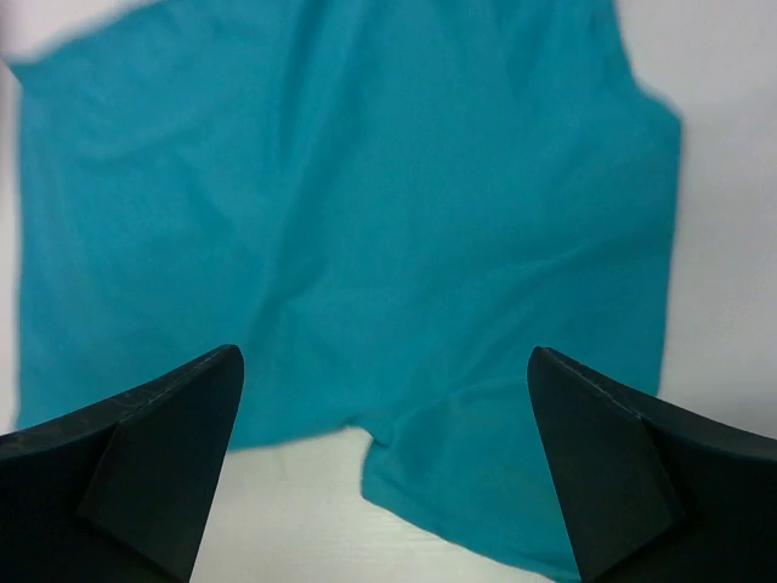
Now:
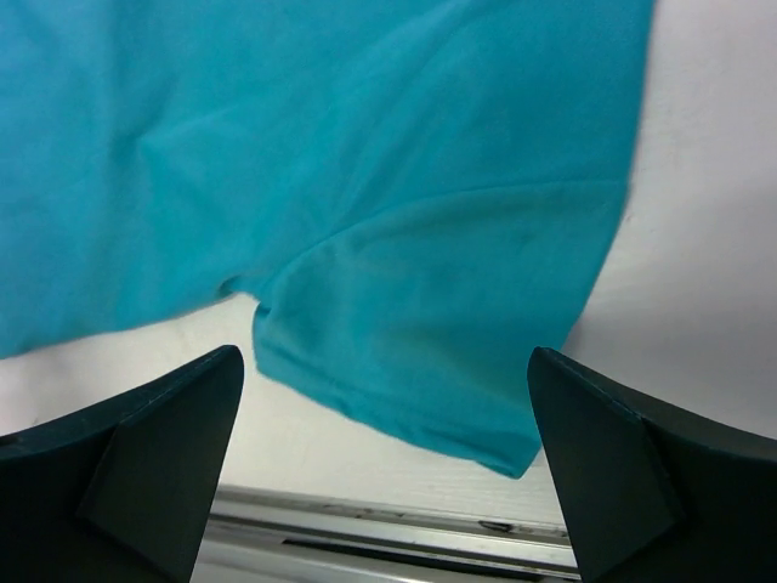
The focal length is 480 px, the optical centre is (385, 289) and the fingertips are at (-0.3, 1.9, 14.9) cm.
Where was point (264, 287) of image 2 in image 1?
[384, 426]
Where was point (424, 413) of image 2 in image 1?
[507, 535]
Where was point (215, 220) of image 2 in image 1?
[341, 371]
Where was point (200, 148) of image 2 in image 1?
[337, 317]
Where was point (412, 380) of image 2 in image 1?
[501, 509]
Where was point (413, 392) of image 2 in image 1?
[500, 519]
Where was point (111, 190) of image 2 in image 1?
[253, 335]
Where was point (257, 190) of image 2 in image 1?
[386, 353]
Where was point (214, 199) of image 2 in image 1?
[343, 355]
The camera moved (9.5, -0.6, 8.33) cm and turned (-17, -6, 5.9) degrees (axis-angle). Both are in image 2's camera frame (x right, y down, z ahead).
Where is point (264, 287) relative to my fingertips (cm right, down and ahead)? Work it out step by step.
Same point in image 1: (384, 426)
Lens distortion: small
With the camera's turn undone = (384, 426) rotated by (17, 6, -5.9) degrees = (440, 277)
Shift in x = 440 - 264 = 176 px
Pixels from centre = 440 - 385 = 55 px
Depth = (focal length · move right - pixels from centre · move ahead) / shift = (480 · 9.5 - 55 · 8.33) / 176 = (4560 - 458.15) / 176 = 4101.85 / 176 = 23.3 cm
Right of the camera = (x - centre x) · depth / focal length = (264 - 385) · 23.3 / 480 = -5.9 cm
Down from the camera = (y - centre y) · depth / focal length = (287 - 289) · 23.3 / 480 = -0.1 cm
From the fingertips = (right, down, depth) - fingertips = (-5.9, -0.1, 23.3) - (-0.3, 1.9, 14.9) = (-5.6, -2.0, 8.4) cm
Would the fingertips close on that exact spot? no
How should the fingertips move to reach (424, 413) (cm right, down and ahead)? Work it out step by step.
Same point in image 1: (507, 535)
Lens distortion: small
With the camera's turn undone = (507, 535) rotated by (17, 6, -5.9) degrees = (564, 365)
Shift in x = 564 - 424 = 140 px
Pixels from centre = 564 - 385 = 179 px
Depth = (focal length · move right - pixels from centre · move ahead) / shift = (480 · 9.5 - 179 · 8.33) / 140 = (4560 - 1491.07) / 140 = 3068.93 / 140 = 21.9 cm
Right of the camera = (x - centre x) · depth / focal length = (424 - 385) · 21.9 / 480 = 1.8 cm
Down from the camera = (y - centre y) · depth / focal length = (413 - 289) · 21.9 / 480 = 5.7 cm
From the fingertips = (right, down, depth) - fingertips = (1.8, 5.7, 21.9) - (-0.3, 1.9, 14.9) = (2.1, 3.8, 7.0) cm
Would the fingertips close on that exact spot? no
